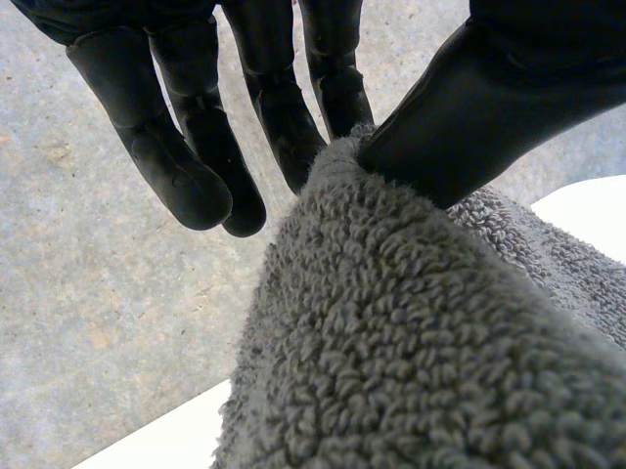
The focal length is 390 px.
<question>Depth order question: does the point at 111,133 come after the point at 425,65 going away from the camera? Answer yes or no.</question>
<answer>No</answer>
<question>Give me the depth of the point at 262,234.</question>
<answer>63.0 centimetres</answer>
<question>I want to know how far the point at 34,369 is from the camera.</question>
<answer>52.3 centimetres</answer>
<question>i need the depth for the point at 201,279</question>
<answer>59.7 centimetres</answer>
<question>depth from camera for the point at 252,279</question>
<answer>62.3 centimetres</answer>
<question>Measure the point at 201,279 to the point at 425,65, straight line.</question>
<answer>57.4 centimetres</answer>
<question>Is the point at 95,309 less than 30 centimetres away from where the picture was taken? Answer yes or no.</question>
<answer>No</answer>
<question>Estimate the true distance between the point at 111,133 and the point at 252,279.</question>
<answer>30.2 centimetres</answer>
